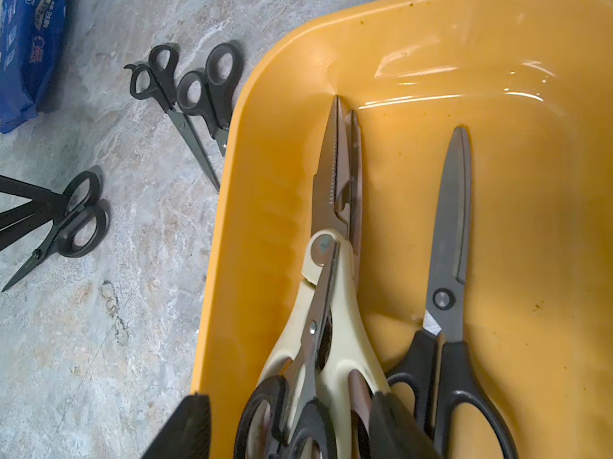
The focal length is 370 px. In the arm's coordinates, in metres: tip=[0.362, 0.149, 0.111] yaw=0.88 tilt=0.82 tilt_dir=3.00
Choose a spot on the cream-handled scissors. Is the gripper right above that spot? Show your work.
Cream-handled scissors: at (339, 334)
Where the gripper would land: (367, 365)
Error right in the image ≈ -0.013 m
Error up in the image ≈ 0.010 m
Image right, in the arm's axes = (cos(yaw), sin(yaw)) = (cos(0.88), sin(0.88)) = (0.637, 0.771)
Image up, in the arm's axes = (-sin(yaw), cos(yaw)) = (-0.771, 0.637)
Move = error right × image right + error up × image up = -0.013 × (0.637, 0.771) + 0.010 × (-0.771, 0.637) = (-0.016, -0.004) m
Target = tip + move = (0.362, 0.149) + (-0.016, -0.004) = (0.346, 0.145) m
Distance to move = √((-0.016)² + (-0.004)²) = 0.016 m
Lined up (within 0.02 m)? 0.016 < 0.02, so yes
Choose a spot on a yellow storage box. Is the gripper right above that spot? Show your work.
Yellow storage box: at (590, 222)
Where the gripper would land: (367, 365)
Error right in the image ≈ 0.086 m
Error up in the image ≈ 0.054 m
Image right, in the arm's axes = (cos(yaw), sin(yaw)) = (cos(0.88), sin(0.88)) = (0.637, 0.771)
Image up, in the arm's axes = (-sin(yaw), cos(yaw)) = (-0.771, 0.637)
Move = error right × image right + error up × image up = 0.086 × (0.637, 0.771) + 0.054 × (-0.771, 0.637) = (0.013, 0.101) m
Target = tip + move = (0.362, 0.149) + (0.013, 0.101) = (0.375, 0.250) m
Distance to move = √(0.013² + 0.101²) = 0.102 m
Lined up (within 0.02 m)? 0.102 ≥ 0.02, so no
